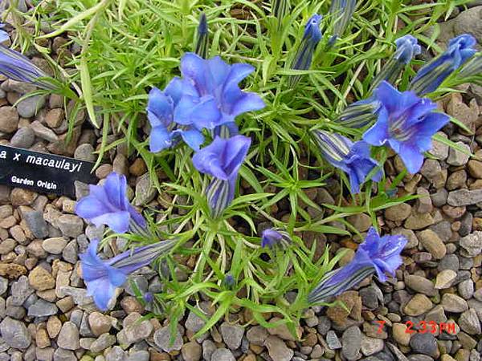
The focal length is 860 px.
which is deeper the gray pebble located at (21,290) or point (212,152)
(A) the gray pebble located at (21,290) (B) point (212,152)
A

Looking at this photo, what's the depth of the rock chip located at (145,190)?
(A) 0.44m (B) 0.95m
A

Could you estimate how far point (48,237) is from the camera?
(A) 0.44m (B) 0.31m
A

how far away is point (1,204) from the camera in this shot
(A) 0.82m (B) 0.25m (C) 0.14m (D) 0.45m
D

